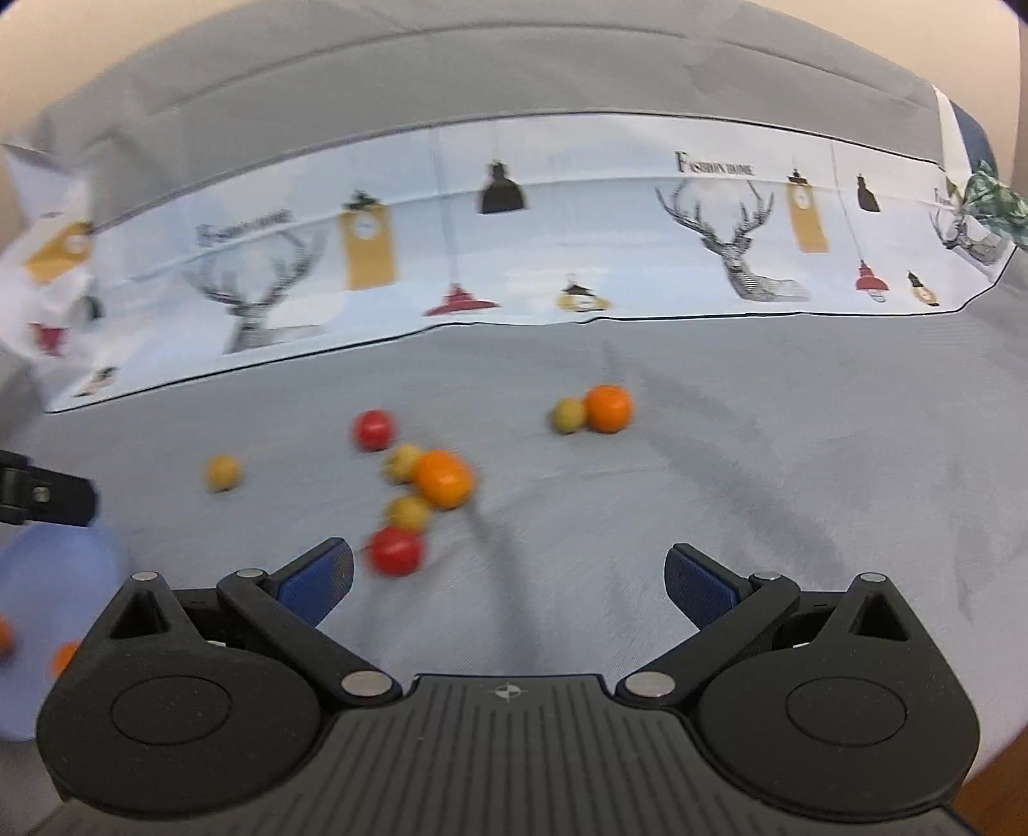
Operator: Planning a pinch grasp on the orange @ 608,404: how wide is it (cm)?
Robot: 3.6 cm.
